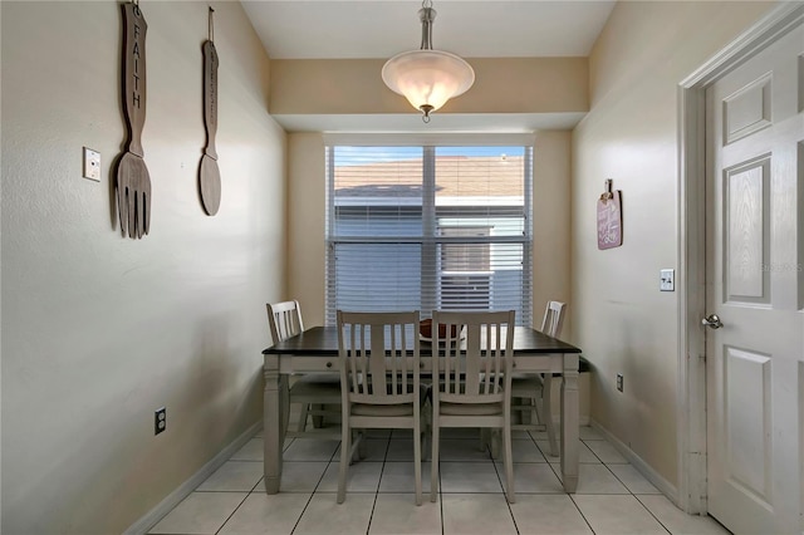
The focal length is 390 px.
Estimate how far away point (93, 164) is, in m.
1.427
